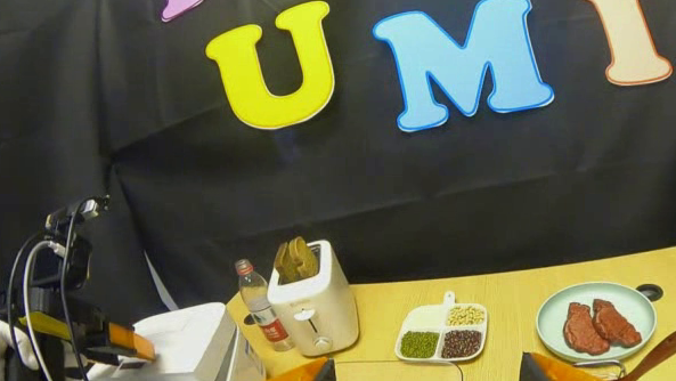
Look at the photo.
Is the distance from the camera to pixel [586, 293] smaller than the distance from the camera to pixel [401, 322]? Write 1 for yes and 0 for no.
1

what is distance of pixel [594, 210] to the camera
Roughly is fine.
68 cm

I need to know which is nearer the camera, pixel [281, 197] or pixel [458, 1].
pixel [458, 1]

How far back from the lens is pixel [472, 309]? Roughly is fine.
62 cm

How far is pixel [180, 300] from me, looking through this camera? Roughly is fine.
108 cm

